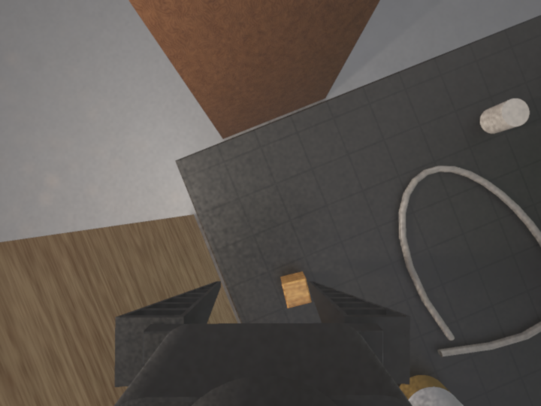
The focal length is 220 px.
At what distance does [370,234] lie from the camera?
22.7 cm

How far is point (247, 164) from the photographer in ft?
0.740

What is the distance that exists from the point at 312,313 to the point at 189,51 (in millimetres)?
557

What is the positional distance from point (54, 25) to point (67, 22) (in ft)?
0.204

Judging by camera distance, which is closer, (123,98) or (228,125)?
(228,125)

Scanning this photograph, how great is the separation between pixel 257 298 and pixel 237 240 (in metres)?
0.061

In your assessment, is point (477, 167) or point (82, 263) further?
point (82, 263)

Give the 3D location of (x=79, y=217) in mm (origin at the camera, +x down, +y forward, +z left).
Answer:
(70, 1073, 916)

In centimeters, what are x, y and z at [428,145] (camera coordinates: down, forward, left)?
(-5.9, 22.9, -16.2)

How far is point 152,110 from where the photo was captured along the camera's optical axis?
108.0 cm

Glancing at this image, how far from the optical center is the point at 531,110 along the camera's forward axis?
0.757 feet

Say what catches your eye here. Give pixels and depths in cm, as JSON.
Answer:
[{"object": "block", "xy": [295, 289], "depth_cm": 20.3}, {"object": "cap", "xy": [505, 116], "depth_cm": 20.8}]

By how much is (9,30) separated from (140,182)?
95.6 cm

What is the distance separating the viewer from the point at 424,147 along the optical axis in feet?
0.750

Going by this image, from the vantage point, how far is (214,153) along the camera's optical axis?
0.225 meters

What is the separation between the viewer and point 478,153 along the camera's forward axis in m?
0.230

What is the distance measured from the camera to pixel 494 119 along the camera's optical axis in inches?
8.47

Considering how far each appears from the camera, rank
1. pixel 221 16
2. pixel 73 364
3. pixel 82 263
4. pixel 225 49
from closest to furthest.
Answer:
pixel 73 364 < pixel 82 263 < pixel 221 16 < pixel 225 49
